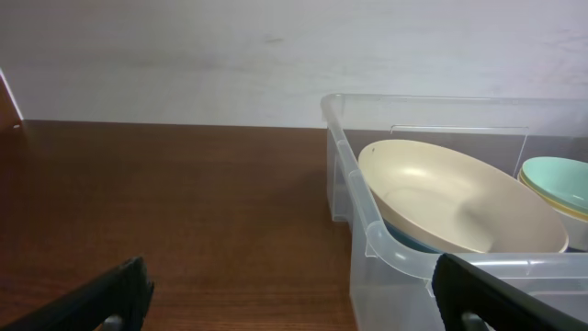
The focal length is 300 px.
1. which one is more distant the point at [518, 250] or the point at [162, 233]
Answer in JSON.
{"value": "point at [162, 233]"}
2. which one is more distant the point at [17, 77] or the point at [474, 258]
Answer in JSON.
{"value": "point at [17, 77]"}
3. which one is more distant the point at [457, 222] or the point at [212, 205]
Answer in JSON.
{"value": "point at [212, 205]"}
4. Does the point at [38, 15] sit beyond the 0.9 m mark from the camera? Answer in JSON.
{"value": false}
